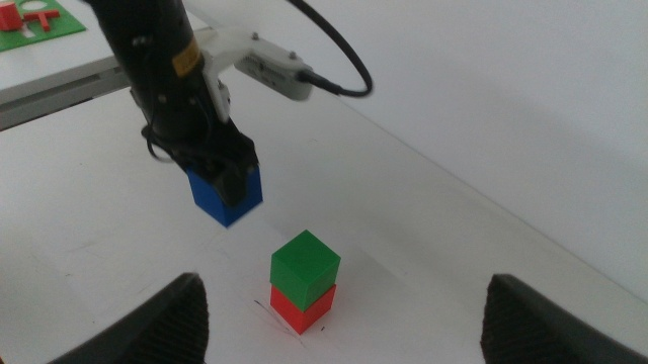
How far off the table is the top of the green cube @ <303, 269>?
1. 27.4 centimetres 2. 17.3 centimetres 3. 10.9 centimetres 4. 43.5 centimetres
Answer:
3
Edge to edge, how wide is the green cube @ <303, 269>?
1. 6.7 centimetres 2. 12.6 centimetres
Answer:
1
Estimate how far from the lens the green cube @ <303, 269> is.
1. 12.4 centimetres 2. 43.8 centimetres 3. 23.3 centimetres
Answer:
2
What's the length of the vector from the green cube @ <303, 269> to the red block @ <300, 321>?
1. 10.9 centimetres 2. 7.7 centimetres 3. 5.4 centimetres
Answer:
2
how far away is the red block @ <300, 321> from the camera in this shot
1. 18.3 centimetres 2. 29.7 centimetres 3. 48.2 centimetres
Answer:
3
